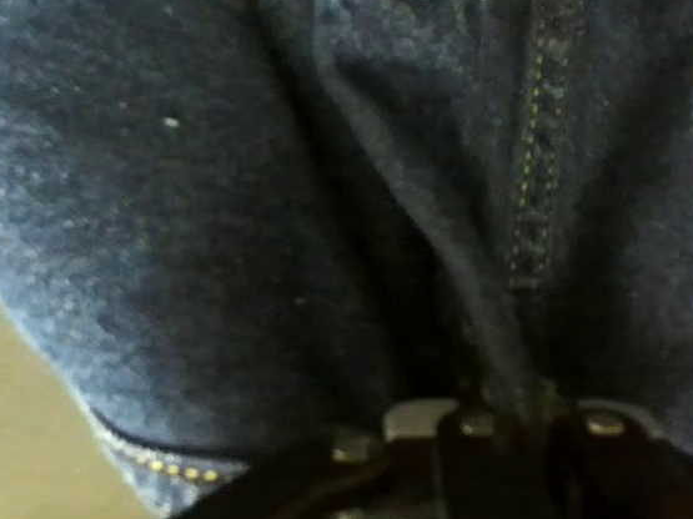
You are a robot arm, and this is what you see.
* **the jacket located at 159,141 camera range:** 15.0 centimeters.
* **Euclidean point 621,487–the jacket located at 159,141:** 8.9 centimeters.
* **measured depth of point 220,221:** 15.2 centimeters.
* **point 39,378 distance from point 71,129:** 238.1 centimeters.
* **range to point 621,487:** 10.9 centimeters.
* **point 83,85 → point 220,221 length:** 3.2 centimeters.
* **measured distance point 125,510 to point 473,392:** 313.8 centimeters.
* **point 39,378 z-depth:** 237.9 centimeters.
